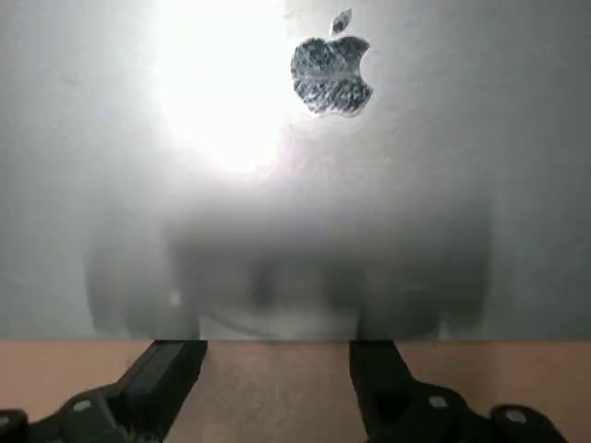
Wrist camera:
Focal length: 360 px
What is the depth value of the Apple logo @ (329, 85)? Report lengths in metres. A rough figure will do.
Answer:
0.14 metres
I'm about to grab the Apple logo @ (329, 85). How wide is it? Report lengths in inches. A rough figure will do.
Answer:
1 inch
